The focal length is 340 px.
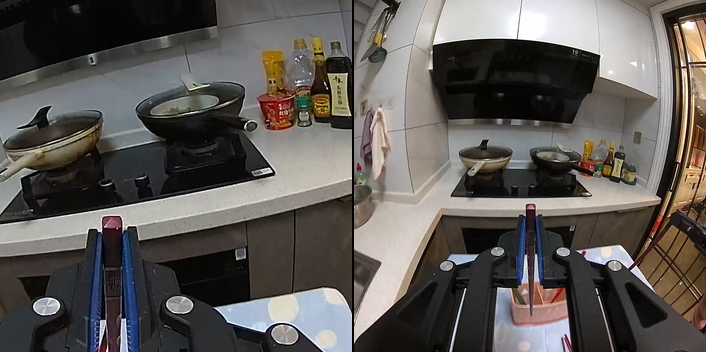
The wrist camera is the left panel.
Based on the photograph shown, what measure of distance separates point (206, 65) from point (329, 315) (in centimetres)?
94.6

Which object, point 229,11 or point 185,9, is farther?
point 229,11

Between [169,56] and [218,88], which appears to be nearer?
[218,88]

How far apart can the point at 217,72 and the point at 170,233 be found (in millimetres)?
690

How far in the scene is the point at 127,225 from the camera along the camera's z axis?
0.743 m

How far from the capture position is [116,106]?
3.993ft

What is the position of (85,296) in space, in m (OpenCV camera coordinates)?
(-0.022, 0.031, 0.079)

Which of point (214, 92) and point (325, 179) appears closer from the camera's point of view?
point (325, 179)

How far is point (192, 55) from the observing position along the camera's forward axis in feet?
3.810

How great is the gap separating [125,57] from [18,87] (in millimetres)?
427

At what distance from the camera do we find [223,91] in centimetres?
94.1

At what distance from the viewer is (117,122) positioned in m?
1.243

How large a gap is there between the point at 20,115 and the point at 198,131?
739mm

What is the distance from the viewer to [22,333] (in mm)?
61

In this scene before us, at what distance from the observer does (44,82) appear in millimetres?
1166

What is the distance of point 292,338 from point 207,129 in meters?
0.848

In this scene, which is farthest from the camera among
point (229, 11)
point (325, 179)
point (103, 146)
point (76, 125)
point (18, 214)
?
point (103, 146)

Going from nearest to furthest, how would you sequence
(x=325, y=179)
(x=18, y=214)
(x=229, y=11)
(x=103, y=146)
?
(x=325, y=179), (x=18, y=214), (x=229, y=11), (x=103, y=146)

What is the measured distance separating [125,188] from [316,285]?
0.601m

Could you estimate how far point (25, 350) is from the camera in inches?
2.22

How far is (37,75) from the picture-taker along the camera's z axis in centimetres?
110.3

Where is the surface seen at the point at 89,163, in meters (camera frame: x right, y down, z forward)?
(-0.278, -0.041, 1.068)

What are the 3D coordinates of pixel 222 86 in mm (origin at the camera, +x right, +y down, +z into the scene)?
(142, -262, 976)
